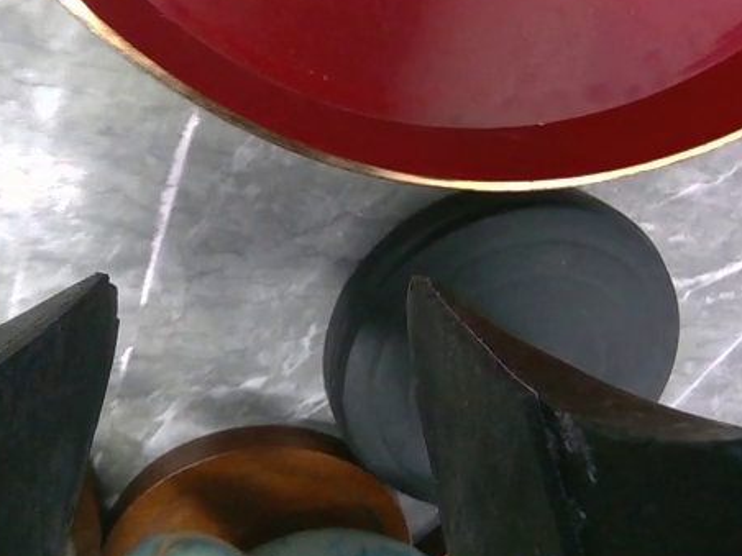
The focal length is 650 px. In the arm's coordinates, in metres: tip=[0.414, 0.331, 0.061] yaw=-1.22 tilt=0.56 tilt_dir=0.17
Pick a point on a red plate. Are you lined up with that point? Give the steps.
Red plate: pixel (470, 2)
Going straight down, the gripper lands at: (250, 224)
Error right in the image ~ 0.059 m
Error up in the image ~ 0.063 m
Image right, in the arm's axes = (cos(yaw), sin(yaw)) = (cos(-1.22), sin(-1.22)) = (0.344, -0.939)
Image up, in the arm's axes = (-sin(yaw), cos(yaw)) = (0.939, 0.344)
Move = error right * image right + error up * image up = 0.059 * (0.344, -0.939) + 0.063 * (0.939, 0.344) = (0.079, -0.034) m
Goal = tip + move = (0.414, 0.331) + (0.079, -0.034) = (0.493, 0.297) m
Length of the move = sqrt(0.079**2 + (-0.034)**2) = 0.086 m
Lined up (within 0.02 m)? 0.086 >= 0.02, so no
